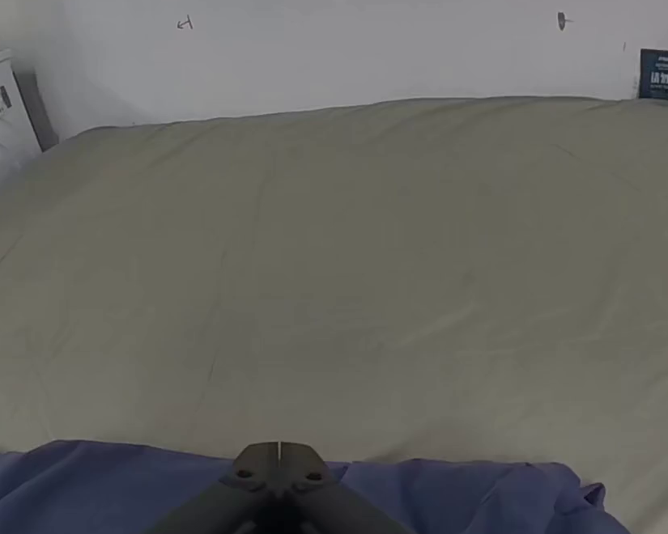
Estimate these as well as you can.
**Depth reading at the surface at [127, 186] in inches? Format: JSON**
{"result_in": 32.1}

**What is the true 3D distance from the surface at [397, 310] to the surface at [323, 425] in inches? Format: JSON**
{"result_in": 5.8}

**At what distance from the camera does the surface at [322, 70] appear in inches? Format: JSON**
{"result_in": 43.9}

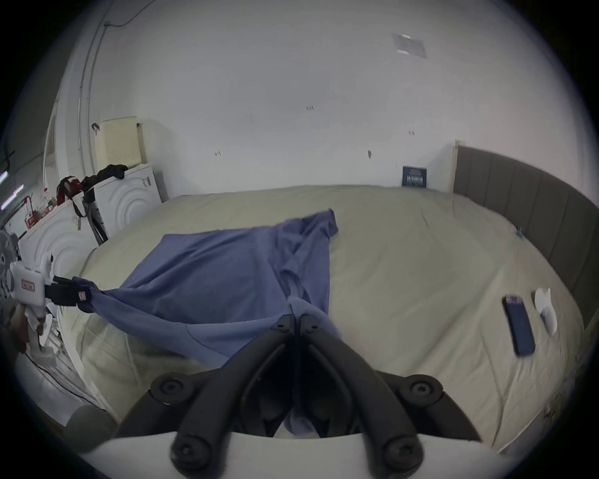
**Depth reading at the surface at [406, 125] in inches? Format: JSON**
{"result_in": 30.8}

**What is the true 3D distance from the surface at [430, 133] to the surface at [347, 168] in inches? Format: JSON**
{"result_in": 23.9}

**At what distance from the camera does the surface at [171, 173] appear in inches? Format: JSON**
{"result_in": 44.7}

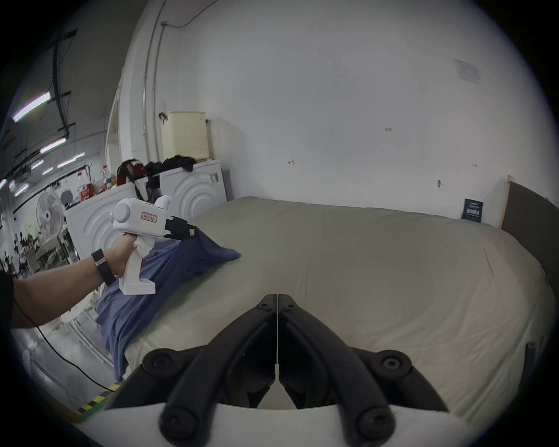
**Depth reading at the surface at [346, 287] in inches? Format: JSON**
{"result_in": 14.4}

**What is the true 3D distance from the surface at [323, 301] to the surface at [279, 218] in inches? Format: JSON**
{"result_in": 21.0}

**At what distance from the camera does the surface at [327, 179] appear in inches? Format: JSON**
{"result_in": 39.8}

